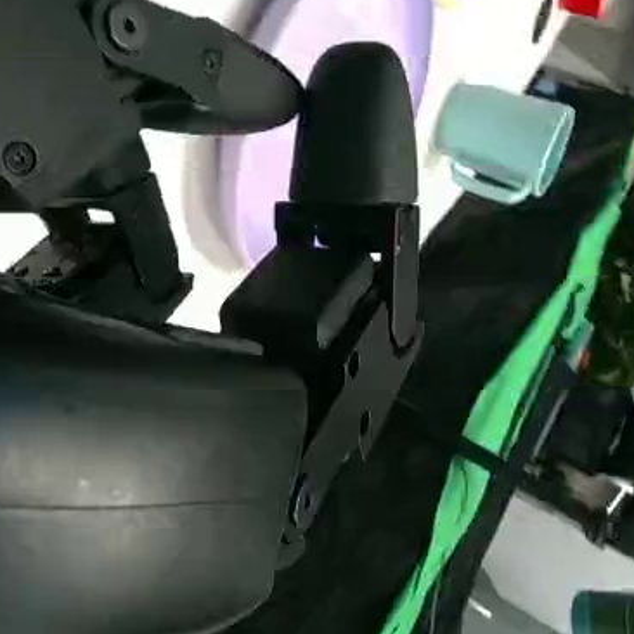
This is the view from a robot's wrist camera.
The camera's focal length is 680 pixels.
1. To push the mug aside, should the gripper travel along the right or left part of the frame?
1. left
2. right
2.
2. With the camera turning rightward, would whatever is at the centre of the current view leave the shot earlier or later than the mug?
1. earlier
2. later
1.
